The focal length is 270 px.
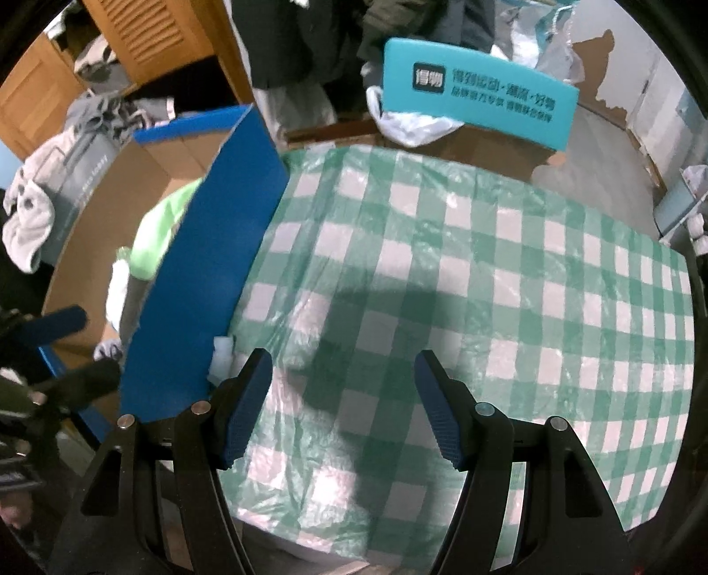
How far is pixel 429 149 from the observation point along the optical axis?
46.7 cm

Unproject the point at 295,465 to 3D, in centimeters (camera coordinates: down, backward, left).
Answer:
(14.8, -18.7, 3.9)

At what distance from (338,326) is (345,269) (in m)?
0.051

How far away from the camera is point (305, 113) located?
0.659 meters

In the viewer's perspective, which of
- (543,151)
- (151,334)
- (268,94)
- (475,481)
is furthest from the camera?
(268,94)

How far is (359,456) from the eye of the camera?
19.1 centimetres

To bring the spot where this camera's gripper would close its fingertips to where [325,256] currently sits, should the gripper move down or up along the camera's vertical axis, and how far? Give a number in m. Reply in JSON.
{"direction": "up", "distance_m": 0.063}

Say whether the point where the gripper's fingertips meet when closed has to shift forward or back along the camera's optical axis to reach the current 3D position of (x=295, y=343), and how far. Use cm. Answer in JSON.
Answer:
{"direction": "forward", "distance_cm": 9.1}

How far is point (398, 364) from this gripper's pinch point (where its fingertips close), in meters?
0.104

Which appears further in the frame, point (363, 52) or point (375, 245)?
point (363, 52)

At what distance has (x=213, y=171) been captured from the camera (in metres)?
0.177

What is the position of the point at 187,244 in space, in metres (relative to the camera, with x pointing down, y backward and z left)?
(-0.030, -0.171, 0.110)

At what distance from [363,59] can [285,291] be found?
40.7cm

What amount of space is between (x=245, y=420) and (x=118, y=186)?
0.372 meters

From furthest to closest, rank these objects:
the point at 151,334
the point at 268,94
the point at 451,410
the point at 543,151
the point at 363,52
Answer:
the point at 268,94 > the point at 543,151 > the point at 363,52 > the point at 151,334 > the point at 451,410

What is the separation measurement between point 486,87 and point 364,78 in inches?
10.93

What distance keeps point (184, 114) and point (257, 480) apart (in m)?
1.093

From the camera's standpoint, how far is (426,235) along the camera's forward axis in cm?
25.1

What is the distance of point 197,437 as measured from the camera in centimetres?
6.1

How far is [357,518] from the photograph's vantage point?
0.165 metres

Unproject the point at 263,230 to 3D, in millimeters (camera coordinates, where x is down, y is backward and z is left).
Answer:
(-59, -278, 84)

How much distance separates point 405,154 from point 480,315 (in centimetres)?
18.6

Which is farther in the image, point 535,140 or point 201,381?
point 535,140

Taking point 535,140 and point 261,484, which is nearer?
point 261,484

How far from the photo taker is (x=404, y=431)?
198 millimetres

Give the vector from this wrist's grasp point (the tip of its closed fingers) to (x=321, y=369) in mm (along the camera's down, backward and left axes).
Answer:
(32, -87, 19)

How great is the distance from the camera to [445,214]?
0.836ft
